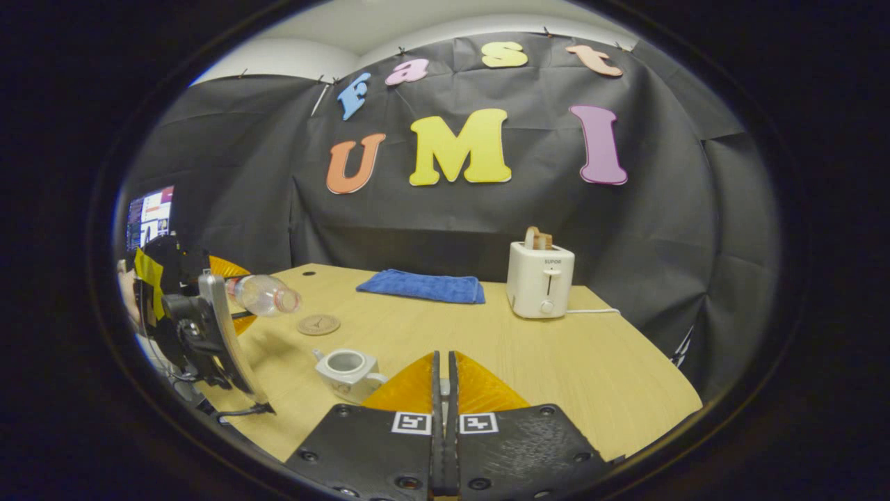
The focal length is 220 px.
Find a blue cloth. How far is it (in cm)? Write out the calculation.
Location: (452, 289)
Endpoints: (368, 280), (483, 291)
Apparent span = √((483 − 368)² + (291 − 280)²) = 116 px
True span ≈ 35.0 cm
Distance = focal length × true span ÷ apparent span = 220 × 35.0 ÷ 116 = 66.4 cm
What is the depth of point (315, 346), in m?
0.304
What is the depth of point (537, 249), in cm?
50.3
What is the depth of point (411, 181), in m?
0.762
